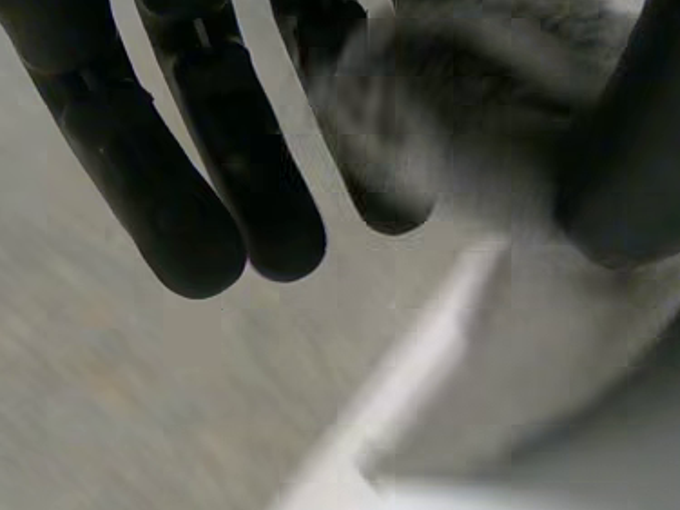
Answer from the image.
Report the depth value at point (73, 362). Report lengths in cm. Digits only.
51.4
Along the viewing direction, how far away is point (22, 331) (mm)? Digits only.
509
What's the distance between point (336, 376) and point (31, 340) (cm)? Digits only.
22.0
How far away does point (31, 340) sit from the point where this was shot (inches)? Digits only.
20.1
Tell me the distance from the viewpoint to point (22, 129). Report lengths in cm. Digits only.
52.9
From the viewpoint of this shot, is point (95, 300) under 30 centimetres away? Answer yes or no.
no
